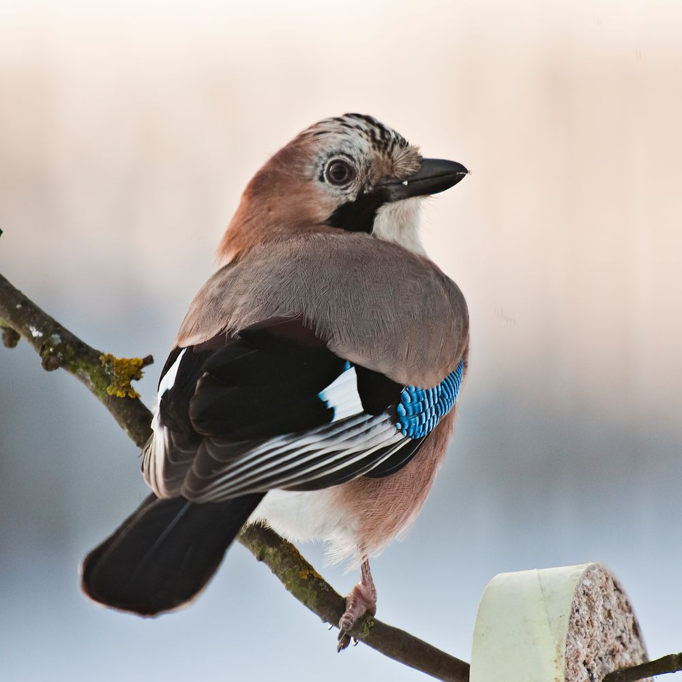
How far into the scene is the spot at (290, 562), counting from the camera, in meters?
0.643 m
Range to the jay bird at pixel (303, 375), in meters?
0.585 m
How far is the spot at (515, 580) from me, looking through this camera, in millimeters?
567 mm
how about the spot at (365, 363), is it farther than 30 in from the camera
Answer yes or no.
no
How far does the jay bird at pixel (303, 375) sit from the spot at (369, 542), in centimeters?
11.0 cm
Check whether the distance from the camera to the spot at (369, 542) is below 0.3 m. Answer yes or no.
no
